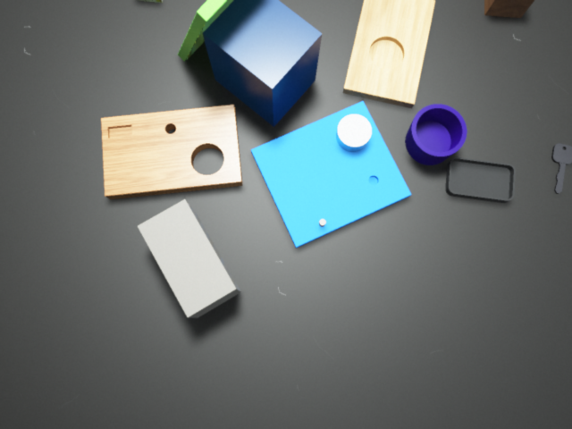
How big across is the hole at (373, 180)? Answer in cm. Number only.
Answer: 1.0
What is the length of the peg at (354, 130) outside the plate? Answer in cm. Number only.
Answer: 1.7
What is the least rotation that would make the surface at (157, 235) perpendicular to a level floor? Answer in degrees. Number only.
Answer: 90
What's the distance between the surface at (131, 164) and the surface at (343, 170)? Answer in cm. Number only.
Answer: 20.9
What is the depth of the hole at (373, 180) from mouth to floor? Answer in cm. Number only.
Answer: 0.5
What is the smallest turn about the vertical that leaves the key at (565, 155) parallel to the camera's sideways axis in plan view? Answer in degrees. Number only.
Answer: 77
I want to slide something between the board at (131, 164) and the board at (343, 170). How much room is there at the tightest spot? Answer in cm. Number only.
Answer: 1.2
